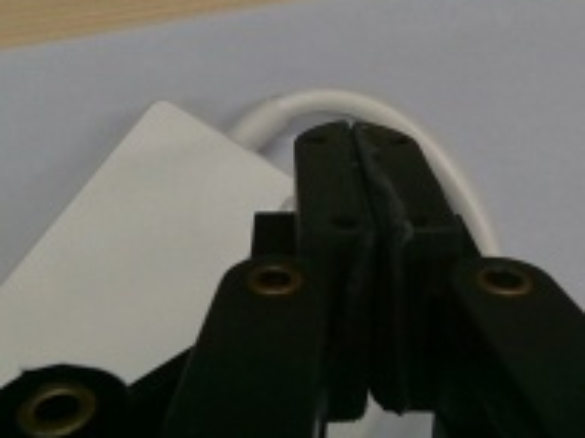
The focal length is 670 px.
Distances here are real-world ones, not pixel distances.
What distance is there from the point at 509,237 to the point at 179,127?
0.099m

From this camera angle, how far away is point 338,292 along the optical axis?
0.276 ft

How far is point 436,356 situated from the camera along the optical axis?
83mm

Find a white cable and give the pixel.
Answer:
(298,108)

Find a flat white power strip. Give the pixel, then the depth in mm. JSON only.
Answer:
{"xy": [96, 298], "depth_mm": 149}

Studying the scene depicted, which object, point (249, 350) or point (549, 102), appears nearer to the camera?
point (249, 350)

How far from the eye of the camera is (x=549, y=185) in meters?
0.200

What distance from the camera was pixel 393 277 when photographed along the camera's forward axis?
3.31 inches

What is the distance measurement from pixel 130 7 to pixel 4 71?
2.20 inches

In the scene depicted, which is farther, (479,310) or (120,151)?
(120,151)

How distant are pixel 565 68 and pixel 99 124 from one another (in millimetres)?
150

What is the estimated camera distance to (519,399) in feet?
0.202

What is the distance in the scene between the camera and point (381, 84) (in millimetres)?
206

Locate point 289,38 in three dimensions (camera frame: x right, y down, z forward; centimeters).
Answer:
(-0.1, -5.7, 20.8)

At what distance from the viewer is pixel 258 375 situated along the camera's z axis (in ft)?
0.207

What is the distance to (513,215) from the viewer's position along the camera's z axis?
0.195m

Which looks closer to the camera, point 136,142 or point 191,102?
point 136,142

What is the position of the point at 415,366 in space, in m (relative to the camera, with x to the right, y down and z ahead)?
(0.015, 0.018, 0.085)

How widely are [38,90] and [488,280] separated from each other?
0.155 metres
